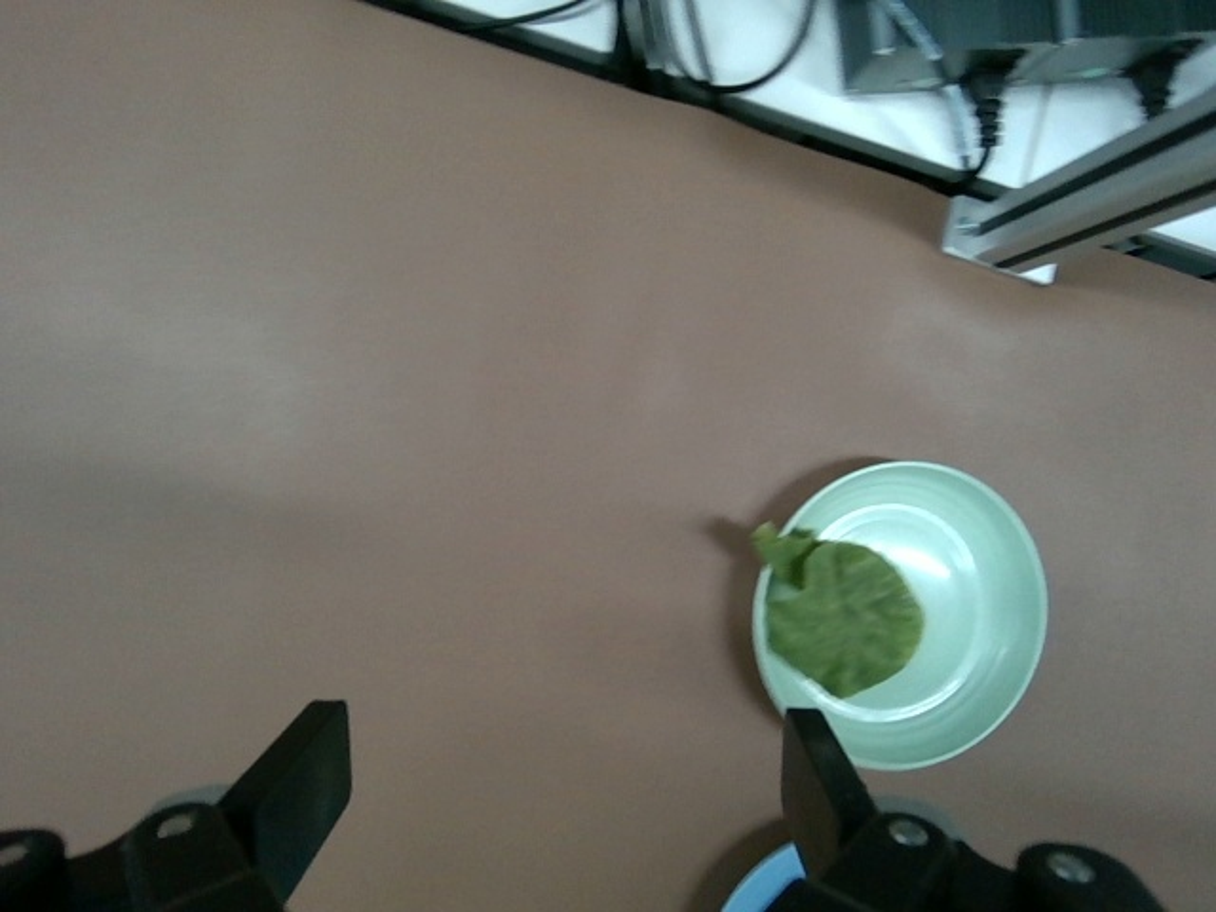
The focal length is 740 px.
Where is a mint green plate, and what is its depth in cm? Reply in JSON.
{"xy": [960, 546], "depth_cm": 49.0}
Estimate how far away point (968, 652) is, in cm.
49.2
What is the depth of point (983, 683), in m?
0.486
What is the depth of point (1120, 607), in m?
0.514
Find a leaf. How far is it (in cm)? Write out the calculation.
Location: (850, 627)
Edges: (806, 674), (890, 564)
Span in pixels = √((890 − 806)² + (674 − 564)²) = 138 px
Real span ≈ 9.0 cm
Distance from the camera = focal length × real span ÷ span in pixels = 740 × 9.0 ÷ 138 = 48.3 cm
